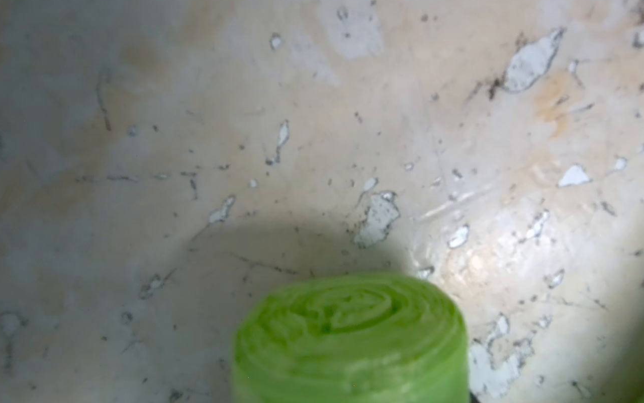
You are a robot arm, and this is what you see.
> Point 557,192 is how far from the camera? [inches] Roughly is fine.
3 inches
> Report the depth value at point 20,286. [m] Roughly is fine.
0.10 meters
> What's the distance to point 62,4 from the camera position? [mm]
88 millimeters
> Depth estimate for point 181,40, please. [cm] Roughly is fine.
9 centimeters
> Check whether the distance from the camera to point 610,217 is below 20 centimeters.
yes
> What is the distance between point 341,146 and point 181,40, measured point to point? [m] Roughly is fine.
0.04 meters
